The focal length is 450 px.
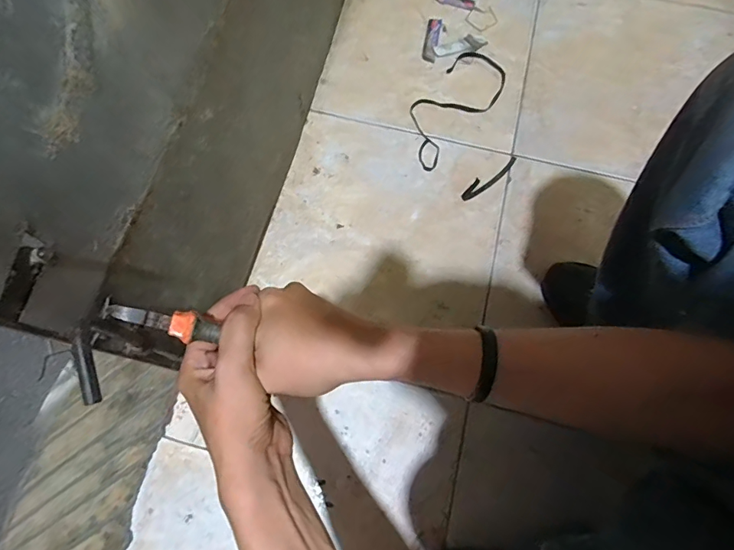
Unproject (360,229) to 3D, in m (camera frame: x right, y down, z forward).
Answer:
(-0.011, -0.070, 0.698)

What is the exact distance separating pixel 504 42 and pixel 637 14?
0.855 ft

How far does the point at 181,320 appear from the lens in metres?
0.308

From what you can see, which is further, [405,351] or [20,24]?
[405,351]

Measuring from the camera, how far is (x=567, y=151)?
76.2cm

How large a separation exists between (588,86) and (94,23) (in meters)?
0.799

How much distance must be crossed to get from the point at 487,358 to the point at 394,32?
2.325ft

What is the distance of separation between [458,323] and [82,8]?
562 mm

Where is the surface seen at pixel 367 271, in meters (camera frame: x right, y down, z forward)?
(-0.002, -0.004, 0.678)

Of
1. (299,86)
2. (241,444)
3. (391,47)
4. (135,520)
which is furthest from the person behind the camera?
(391,47)

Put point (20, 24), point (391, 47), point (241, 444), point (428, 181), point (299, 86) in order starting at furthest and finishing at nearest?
point (391, 47) > point (428, 181) > point (299, 86) > point (241, 444) > point (20, 24)

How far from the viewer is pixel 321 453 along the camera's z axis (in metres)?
0.598

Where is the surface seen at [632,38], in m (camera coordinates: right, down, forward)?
(0.476, -0.426, 0.844)

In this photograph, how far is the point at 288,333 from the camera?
31.3 centimetres

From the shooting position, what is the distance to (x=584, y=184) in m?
0.738

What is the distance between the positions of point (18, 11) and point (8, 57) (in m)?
0.019

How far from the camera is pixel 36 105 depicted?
20.3cm

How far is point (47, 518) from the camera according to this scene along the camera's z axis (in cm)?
59.8

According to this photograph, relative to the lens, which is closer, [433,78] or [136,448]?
[136,448]

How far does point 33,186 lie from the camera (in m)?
0.215

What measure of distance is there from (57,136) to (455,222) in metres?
0.575

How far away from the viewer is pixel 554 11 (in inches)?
33.64

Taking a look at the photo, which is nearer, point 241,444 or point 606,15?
point 241,444
